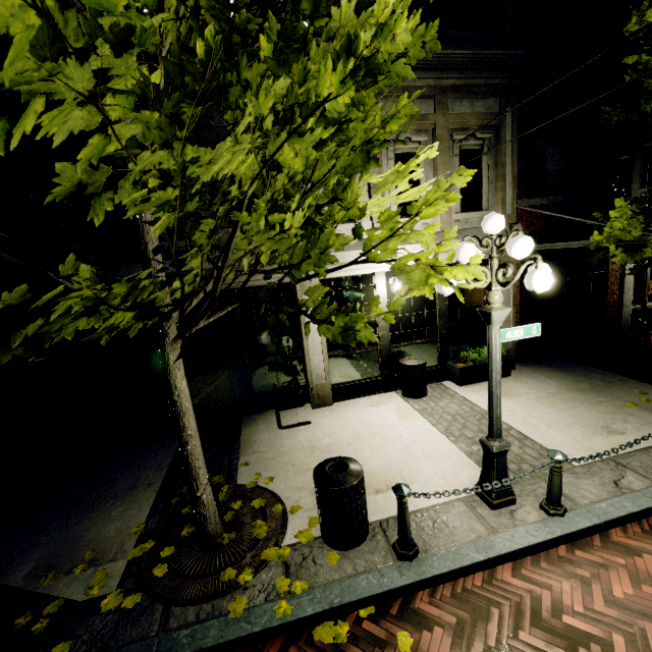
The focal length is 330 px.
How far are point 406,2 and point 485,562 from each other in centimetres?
523

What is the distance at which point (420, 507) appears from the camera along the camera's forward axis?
14.4ft

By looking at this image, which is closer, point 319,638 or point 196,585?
point 319,638

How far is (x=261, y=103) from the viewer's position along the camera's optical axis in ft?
5.74

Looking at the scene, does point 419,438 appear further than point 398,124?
Yes

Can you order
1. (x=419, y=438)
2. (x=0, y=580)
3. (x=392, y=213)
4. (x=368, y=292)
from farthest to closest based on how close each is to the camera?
(x=368, y=292) → (x=419, y=438) → (x=0, y=580) → (x=392, y=213)

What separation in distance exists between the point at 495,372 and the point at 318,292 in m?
2.57

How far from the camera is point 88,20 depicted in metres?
0.88

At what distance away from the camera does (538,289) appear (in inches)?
125

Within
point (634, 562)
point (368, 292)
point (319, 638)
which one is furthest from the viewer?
point (368, 292)

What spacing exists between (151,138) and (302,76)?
1034 mm

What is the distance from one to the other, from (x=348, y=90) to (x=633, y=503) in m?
5.60

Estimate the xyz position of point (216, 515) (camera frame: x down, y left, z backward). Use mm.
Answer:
(2477, 1428, -4250)

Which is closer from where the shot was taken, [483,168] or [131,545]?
[131,545]

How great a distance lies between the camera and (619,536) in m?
3.83

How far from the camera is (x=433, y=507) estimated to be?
14.3ft

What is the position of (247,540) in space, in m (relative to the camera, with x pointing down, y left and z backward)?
(2.73, 1.00, -4.15)

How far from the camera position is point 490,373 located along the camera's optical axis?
4039 mm

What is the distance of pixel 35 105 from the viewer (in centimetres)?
91

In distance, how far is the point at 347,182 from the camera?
2.39m

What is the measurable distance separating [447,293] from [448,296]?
4.73 m

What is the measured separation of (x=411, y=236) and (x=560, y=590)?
387 centimetres

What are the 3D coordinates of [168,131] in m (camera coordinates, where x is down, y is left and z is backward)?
(-0.81, 0.66, -1.36)
